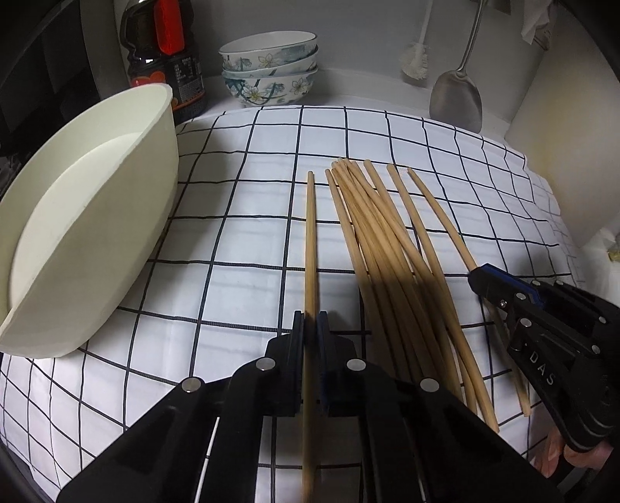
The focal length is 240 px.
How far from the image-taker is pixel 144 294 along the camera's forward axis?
129 millimetres

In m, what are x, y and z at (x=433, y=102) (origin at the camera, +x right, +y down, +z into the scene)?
(0.165, -0.209, 0.236)

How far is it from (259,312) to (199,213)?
9.2 centimetres

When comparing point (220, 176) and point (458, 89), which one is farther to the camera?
point (458, 89)

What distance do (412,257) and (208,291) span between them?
13.2 centimetres

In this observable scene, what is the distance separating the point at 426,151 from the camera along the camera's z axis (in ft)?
0.714

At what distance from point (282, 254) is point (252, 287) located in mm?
29

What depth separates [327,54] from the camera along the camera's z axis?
0.252 m

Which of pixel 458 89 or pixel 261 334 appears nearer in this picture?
pixel 261 334

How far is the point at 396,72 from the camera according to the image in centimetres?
26.6

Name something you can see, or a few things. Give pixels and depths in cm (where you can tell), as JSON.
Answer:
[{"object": "wall", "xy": [550, 154]}, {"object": "steel spatula", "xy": [457, 97], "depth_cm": 21.4}, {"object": "white brush", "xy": [417, 58]}, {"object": "cream oval tub", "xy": [78, 232]}, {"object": "dark sauce bottle", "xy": [162, 49]}, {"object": "checked cloth", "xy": [240, 201], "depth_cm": 17.1}]

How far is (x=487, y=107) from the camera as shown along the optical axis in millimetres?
283

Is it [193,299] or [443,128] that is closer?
[193,299]

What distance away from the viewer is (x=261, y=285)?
0.455ft

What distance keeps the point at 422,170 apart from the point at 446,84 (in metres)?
0.152

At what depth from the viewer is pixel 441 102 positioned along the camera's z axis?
0.226 meters

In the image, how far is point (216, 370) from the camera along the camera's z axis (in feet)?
0.364

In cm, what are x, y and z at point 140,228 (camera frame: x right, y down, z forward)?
(-9.9, -1.7, 11.2)
